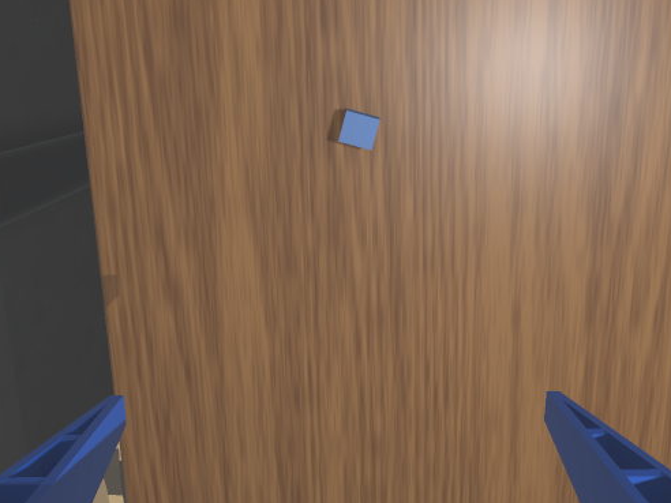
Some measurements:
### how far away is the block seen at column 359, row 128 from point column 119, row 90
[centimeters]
15 cm.

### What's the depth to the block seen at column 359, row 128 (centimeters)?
41 cm.

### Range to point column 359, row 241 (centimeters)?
44 cm.

